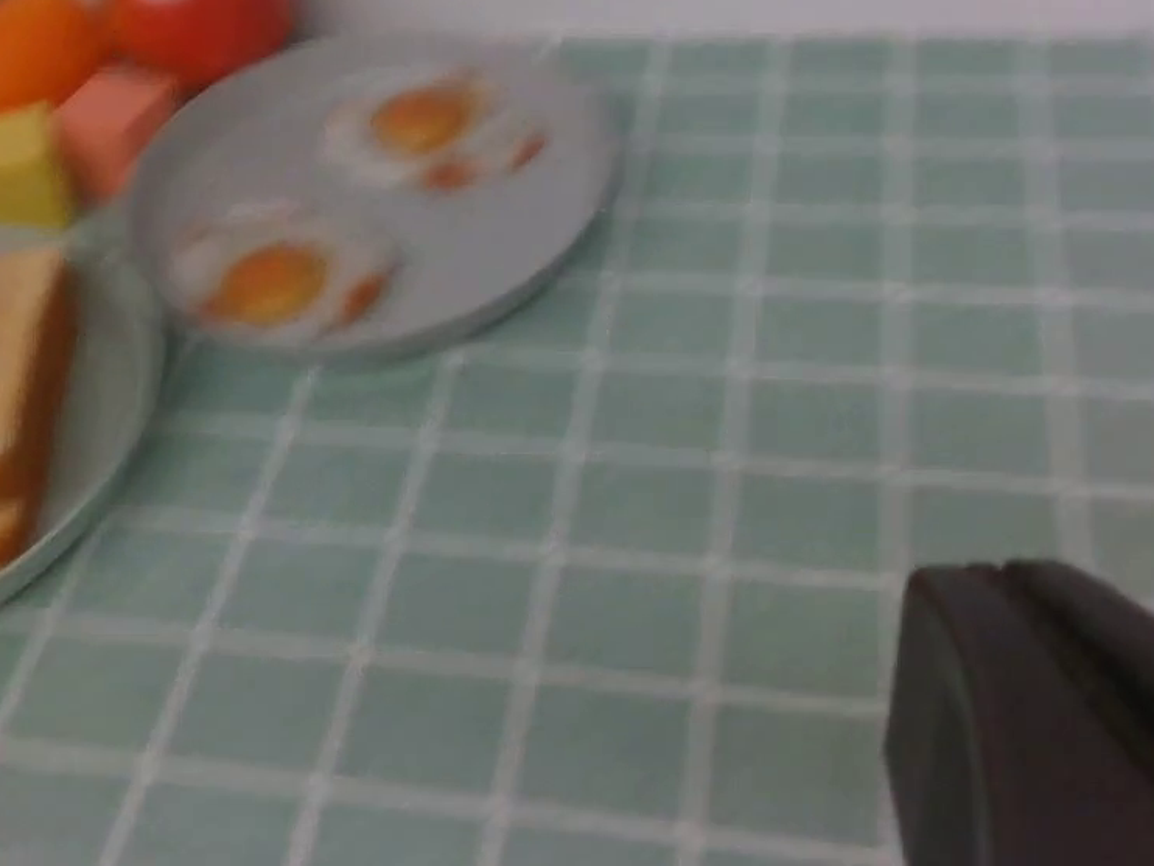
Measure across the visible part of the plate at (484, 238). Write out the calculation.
Actual size: about 18.3 cm
Opposite edges: (126, 198), (608, 198)
Apparent size = 608 - 126 = 482 px
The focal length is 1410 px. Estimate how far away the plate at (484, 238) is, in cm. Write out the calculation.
Depth = focal length * actual size / apparent size = 1410 * 18.3 / 482 = 53.5 cm
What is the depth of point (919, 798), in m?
0.097
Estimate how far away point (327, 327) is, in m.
0.487
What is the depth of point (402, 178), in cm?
54.6
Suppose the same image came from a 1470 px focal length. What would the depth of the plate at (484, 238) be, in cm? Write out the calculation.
Depth = focal length * actual size / apparent size = 1470 * 18.3 / 482 = 55.8 cm
